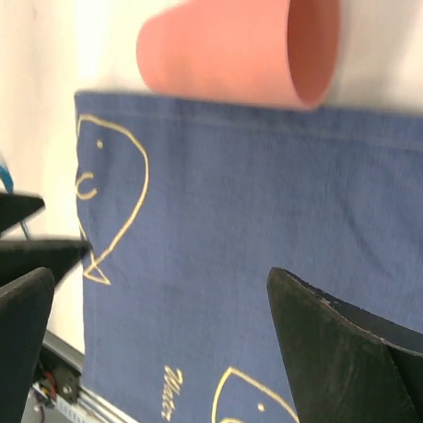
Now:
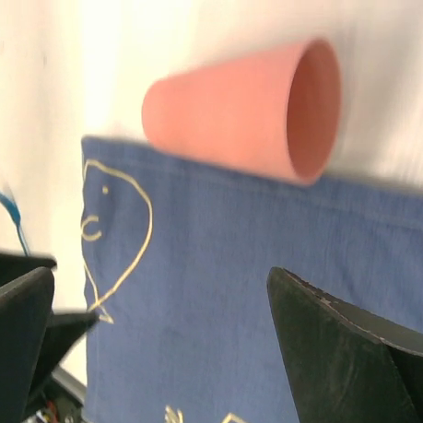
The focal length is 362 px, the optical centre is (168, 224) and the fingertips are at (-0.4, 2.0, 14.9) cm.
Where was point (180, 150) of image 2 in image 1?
[178, 89]
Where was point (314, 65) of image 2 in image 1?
out of view
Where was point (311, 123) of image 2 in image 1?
[311, 50]
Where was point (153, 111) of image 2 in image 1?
[148, 49]
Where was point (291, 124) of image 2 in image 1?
[291, 53]
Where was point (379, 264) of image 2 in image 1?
[380, 192]
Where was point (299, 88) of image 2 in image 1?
[298, 13]
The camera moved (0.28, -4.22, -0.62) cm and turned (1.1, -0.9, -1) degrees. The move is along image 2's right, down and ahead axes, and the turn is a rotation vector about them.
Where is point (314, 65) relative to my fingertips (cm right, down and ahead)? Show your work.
In image 1: out of view, so can't triangulate
Estimated depth: about 22.6 cm
Right of the camera = (x - centre x) * depth / focal length = (314 - 168) * 22.6 / 362 = 9.1 cm
Down from the camera = (y - centre y) * depth / focal length = (65 - 224) * 22.6 / 362 = -9.9 cm
Offset = (right, down, depth) - fingertips = (9.1, -9.9, 22.6) - (-0.4, 2.0, 14.9) = (9.5, -11.9, 7.7) cm
Would closing now pinch that exact spot? no
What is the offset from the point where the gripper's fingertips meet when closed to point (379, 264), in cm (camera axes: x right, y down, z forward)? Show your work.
In image 1: (380, 192)
Lens distortion: small
Corrected for the turn = (380, 192) rotated by (-1.1, 0.9, 1) degrees = (388, 203)
Shift in y = 203 - 264 = -61 px
Pixels from centre = 203 - 224 = -21 px
Depth = (focal length * move down - pixels from centre * move ahead) / shift = (362 * (-4.22) - (-21) * (-0.62)) / (-61) = (-1527.64 - 13.02) / (-61) = -1540.66 / (-61) = 25.3 cm
Right of the camera = (x - centre x) * depth / focal length = (379 - 168) * 25.3 / 362 = 14.7 cm
Down from the camera = (y - centre y) * depth / focal length = (264 - 224) * 25.3 / 362 = 2.8 cm
Offset = (right, down, depth) - fingertips = (14.7, 2.8, 25.3) - (-0.4, 2.0, 14.9) = (15.1, 0.8, 10.4) cm
Would closing now pinch that exact spot? no
